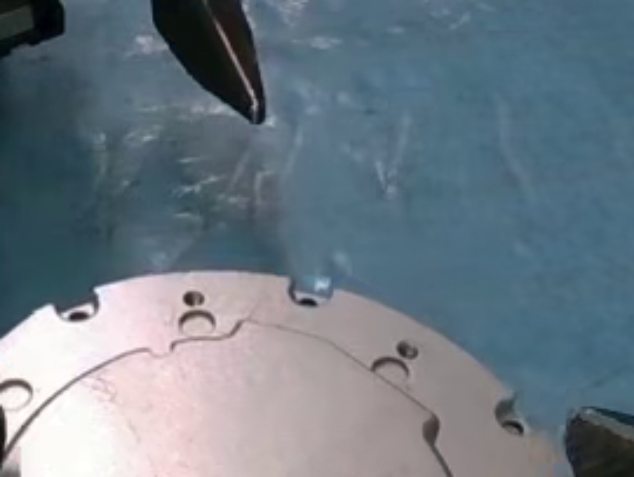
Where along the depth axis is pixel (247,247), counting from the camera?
22.2 cm
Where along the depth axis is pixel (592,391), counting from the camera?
18.6 cm
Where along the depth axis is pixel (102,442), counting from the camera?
9.7 cm
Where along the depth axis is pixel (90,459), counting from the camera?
9.6 cm
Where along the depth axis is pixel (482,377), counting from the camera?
11.5 cm
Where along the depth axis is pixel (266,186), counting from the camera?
24.3 cm
